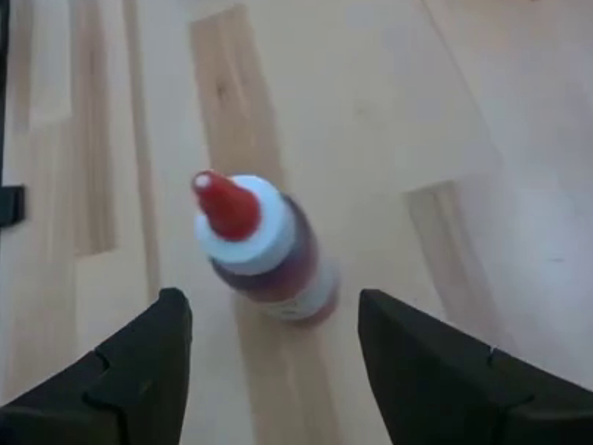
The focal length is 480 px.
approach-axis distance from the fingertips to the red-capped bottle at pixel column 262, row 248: 3.2cm
